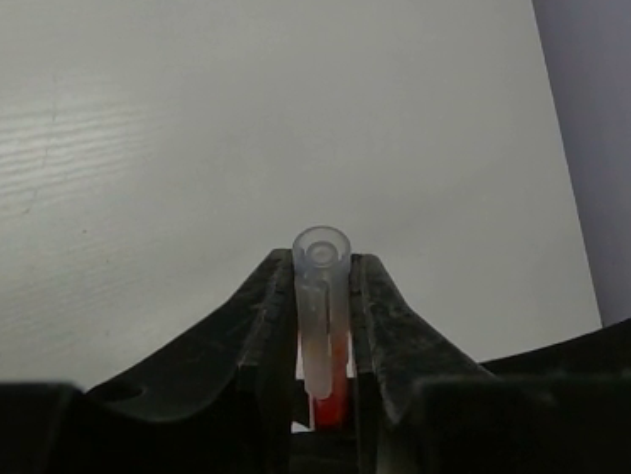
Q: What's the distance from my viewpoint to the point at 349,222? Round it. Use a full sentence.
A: Seen from the camera, the point at 349,222 lies at a depth of 45 centimetres.
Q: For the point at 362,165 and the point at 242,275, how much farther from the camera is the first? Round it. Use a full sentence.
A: The depth gap between the point at 242,275 and the farther point at 362,165 is 8 centimetres.
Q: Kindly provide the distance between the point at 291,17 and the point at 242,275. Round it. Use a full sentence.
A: Taking depth into account, the point at 291,17 and the point at 242,275 are 17 centimetres apart.
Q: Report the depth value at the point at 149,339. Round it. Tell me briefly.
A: The depth of the point at 149,339 is 35 centimetres.
